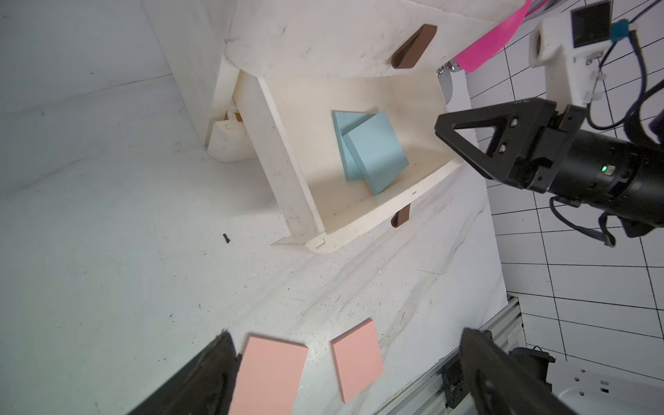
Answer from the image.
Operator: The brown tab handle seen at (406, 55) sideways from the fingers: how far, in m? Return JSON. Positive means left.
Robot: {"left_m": -0.054}
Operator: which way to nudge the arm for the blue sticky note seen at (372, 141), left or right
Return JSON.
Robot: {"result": "right"}
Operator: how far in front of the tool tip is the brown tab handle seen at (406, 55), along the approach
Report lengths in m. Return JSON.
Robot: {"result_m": 0.169}
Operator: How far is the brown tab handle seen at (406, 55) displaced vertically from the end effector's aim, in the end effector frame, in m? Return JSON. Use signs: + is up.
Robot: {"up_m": 0.107}
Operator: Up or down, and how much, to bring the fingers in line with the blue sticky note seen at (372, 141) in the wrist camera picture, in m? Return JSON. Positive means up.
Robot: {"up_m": 0.031}
